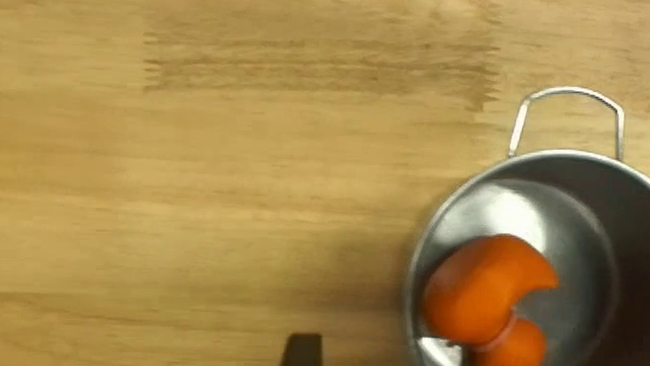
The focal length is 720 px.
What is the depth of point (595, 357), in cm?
28.4
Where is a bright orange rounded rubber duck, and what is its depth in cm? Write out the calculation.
Pixel: (497, 267)
Edges: (459, 344), (547, 261)
Span in the image = √((547 - 459)² + (344 - 261)²) = 121 px
True span ≈ 4.3 cm
Distance from the camera = focal length × true span / span in the image = 720 × 4.3 / 121 = 25.6 cm
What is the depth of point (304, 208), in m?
0.282
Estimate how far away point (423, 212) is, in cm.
28.5
